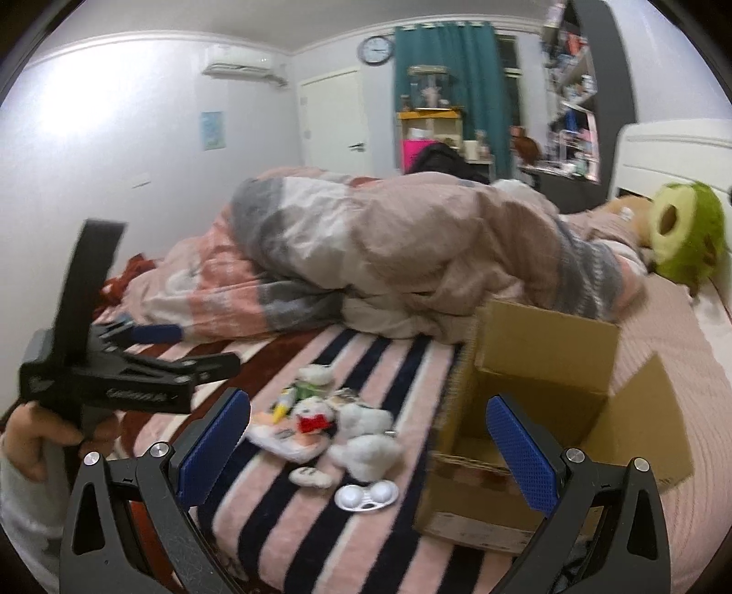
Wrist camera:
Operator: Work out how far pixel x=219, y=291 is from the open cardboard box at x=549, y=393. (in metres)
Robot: 0.581 metres.
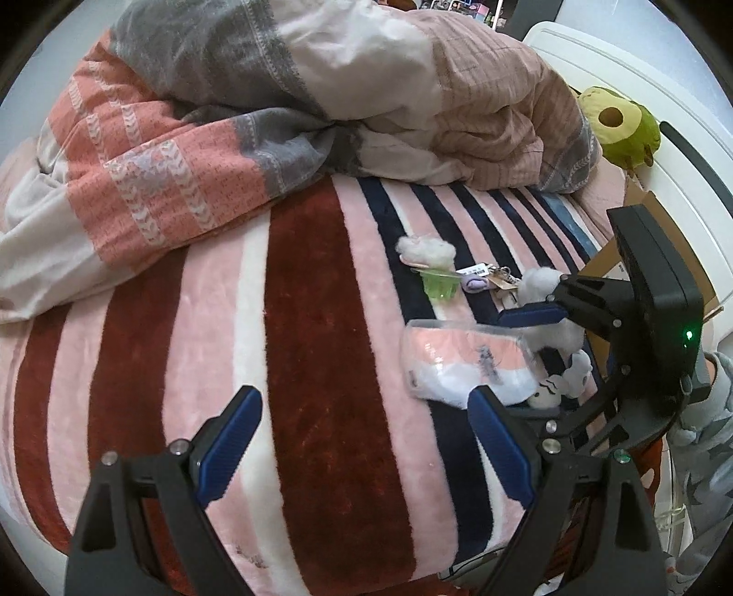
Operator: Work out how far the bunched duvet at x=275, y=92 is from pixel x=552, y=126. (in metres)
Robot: 0.446 metres.
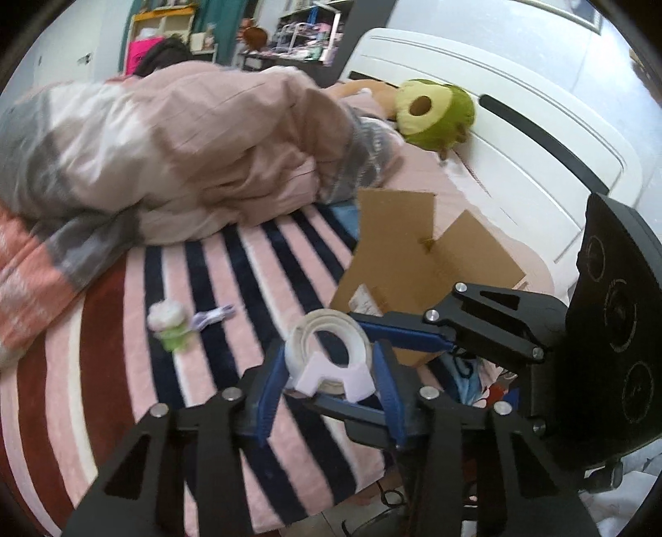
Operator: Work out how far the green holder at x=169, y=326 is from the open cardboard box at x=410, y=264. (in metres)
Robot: 0.261 metres.
